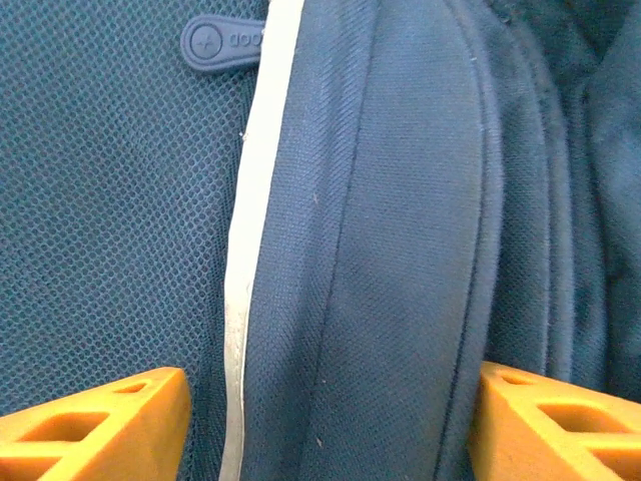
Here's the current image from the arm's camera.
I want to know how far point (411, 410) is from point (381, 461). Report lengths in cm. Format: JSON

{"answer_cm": 2}

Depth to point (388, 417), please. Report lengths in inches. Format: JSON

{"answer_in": 5}

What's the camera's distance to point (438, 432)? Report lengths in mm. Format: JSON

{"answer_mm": 119}

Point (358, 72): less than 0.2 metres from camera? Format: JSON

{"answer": true}

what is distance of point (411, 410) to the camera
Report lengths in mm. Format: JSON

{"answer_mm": 123}

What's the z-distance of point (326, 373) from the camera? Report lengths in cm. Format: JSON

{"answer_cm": 14}

